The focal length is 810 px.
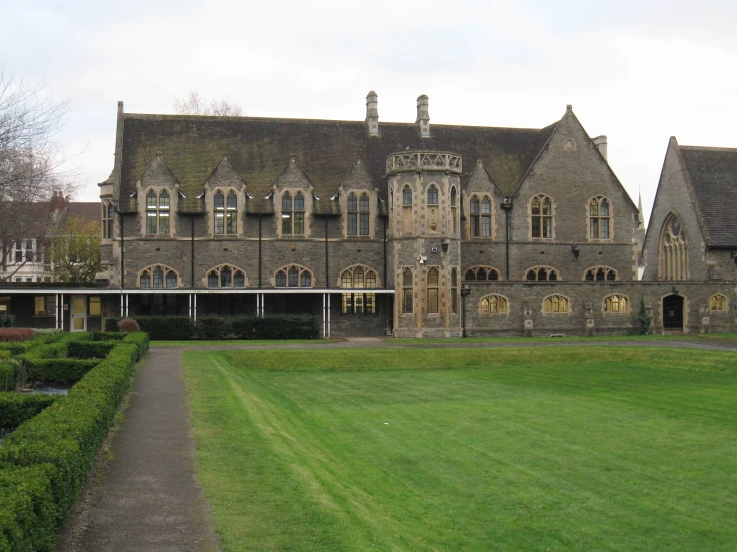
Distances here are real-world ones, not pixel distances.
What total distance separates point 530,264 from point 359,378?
73.3 ft

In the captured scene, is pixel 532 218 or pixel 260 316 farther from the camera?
pixel 532 218

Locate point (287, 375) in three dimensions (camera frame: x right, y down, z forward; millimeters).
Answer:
(-2829, 3475, 28438)

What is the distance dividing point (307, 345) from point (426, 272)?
356 inches

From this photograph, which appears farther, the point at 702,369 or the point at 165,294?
the point at 165,294

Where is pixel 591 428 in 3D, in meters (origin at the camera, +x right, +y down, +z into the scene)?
(4.93, 3.38, 17.91)

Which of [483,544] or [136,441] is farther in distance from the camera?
[136,441]

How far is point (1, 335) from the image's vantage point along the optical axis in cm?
2909

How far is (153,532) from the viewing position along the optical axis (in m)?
9.22

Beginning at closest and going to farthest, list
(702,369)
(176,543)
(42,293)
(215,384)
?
(176,543) < (215,384) < (702,369) < (42,293)

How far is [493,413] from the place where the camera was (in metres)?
20.0

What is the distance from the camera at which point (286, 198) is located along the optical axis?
4484 cm

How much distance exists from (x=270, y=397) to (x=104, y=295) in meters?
23.6

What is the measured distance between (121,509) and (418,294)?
104 feet

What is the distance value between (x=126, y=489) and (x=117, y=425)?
4740 millimetres

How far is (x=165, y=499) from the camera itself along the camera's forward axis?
10.6 metres

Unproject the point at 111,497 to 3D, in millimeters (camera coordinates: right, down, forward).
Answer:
(-3364, 2901, 10617)

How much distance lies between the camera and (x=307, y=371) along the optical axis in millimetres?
29500

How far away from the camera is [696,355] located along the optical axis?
30.1 metres

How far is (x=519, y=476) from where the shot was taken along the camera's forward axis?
14086 mm

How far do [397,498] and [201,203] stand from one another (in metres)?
33.5

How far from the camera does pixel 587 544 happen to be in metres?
11.0

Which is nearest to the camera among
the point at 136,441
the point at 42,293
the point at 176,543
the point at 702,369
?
the point at 176,543
